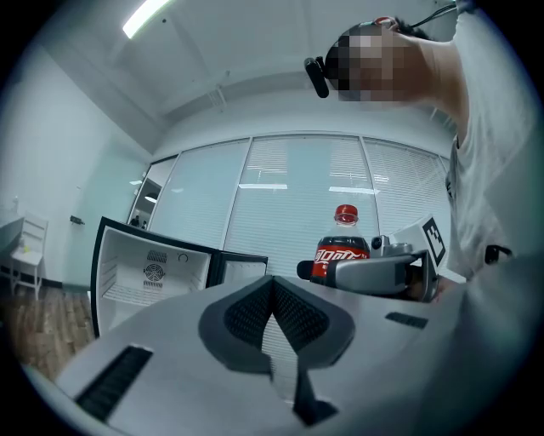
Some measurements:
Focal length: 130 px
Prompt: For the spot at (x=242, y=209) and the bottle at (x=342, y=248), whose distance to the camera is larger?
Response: the spot at (x=242, y=209)

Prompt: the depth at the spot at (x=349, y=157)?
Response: 921 mm

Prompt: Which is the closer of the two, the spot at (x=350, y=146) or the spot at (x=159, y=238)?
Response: the spot at (x=159, y=238)

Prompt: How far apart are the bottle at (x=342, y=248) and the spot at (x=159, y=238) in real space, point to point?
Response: 486 mm

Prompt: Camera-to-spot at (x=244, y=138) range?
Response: 1205 mm

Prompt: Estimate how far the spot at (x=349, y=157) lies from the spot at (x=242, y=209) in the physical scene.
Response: 970 mm

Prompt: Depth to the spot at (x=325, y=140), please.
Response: 1025 mm

